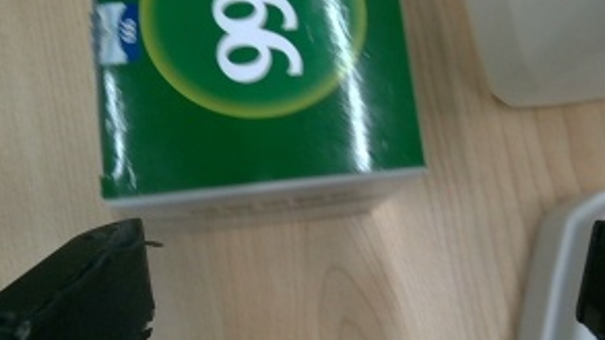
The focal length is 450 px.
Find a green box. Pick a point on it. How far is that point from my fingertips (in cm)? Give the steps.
Where the fingertips would meet: pixel (363, 236), depth ≈ 11.2 cm
Green box: pixel (259, 108), depth ≈ 10.8 cm
Forward = object depth − fingertip depth = 10.8 − 11.2 = -0.4 cm
Right of the fingertips ≈ -2.5 cm
Down from the fingertips ≈ -3.1 cm
Straight-line distance = √(forward² + right² + down²) = √((-0.4)² + (-2.5)² + (-3.1)²) = 4.0 cm
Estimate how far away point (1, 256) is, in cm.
16.7
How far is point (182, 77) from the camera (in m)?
0.108
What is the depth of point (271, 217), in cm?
17.6
